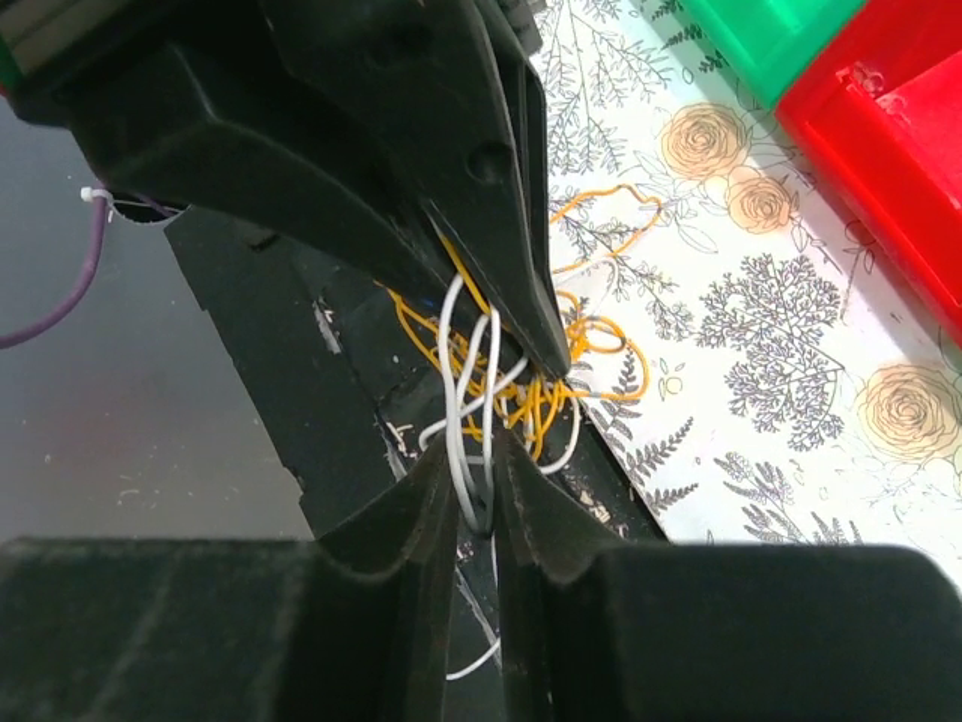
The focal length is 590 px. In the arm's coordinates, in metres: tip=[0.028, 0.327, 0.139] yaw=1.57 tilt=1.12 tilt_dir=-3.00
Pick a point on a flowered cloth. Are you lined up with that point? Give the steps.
Flowered cloth: at (797, 420)
Going straight down, the gripper lands at: (555, 470)
Gap right in the picture: about 0.101 m
Gap up in the picture: about 0.018 m
Picture right, in the arm's axes = (cos(yaw), sin(yaw)) = (cos(1.57), sin(1.57)) = (0.001, 1.000)
Picture up, in the arm's axes = (-sin(yaw), cos(yaw)) = (-1.000, 0.001)
Move = gap right * picture right + gap up * picture up = 0.101 * (0.001, 1.000) + 0.018 * (-1.000, 0.001) = (-0.018, 0.101) m
New position = tip + move = (0.028, 0.327) + (-0.018, 0.101) = (0.010, 0.428) m
Length of the move = sqrt((-0.018)^2 + 0.101^2) = 0.103 m
Lined up (within 0.02 m)? 0.103 >= 0.02, so no
